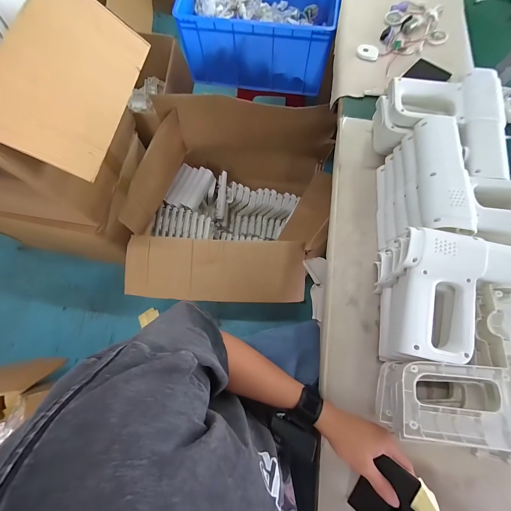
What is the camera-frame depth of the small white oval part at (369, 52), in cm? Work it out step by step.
Edges: (356, 53), (379, 53)
Physical size parallel to the image plane ~ 6.1 cm
Size in pixels = 379 - 356 = 23 px
Focal length ~ 240 px
Distance from the camera = focal length * physical size / size in pixels = 240 * 6.1 / 23 = 63.7 cm
